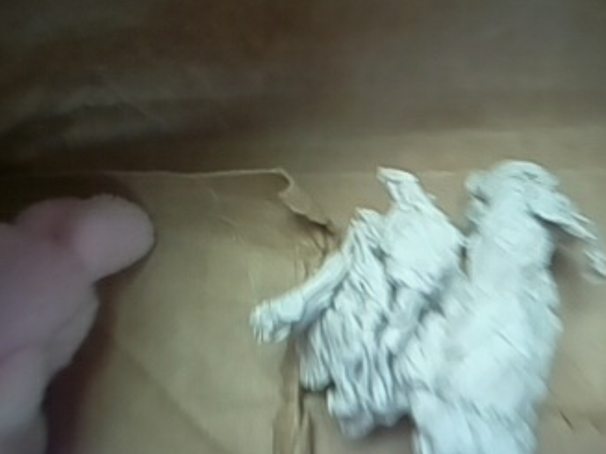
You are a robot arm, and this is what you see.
If you measured straight from the white paper at (436,325) to the surface at (143,219) with a ruler, what would you get? Roughly is fine.

approximately 7 centimeters

hey which is further back, the surface at (143,219) or the surface at (52,328)

the surface at (143,219)

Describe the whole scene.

A crumpled white wad that looks like paper or cloth lies on the right, against a creased brown surface that looks like paper or cardboard. A rounded pinkish shape, probably part of the gripper, comes in from the left edge. The picture is blurry and the upper part is darker.

Between the white paper at (436,325) and the surface at (429,17), which is further from where the shot was taken?

the surface at (429,17)

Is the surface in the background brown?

Yes, it is brown.

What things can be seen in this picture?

A crumpled white wad, a creased brown papery surface, and a rounded pinkish fingertip shape at the left edge.

Distance of the surface at (136,319) from the lens? Roughly is fine.

approximately 14 centimeters

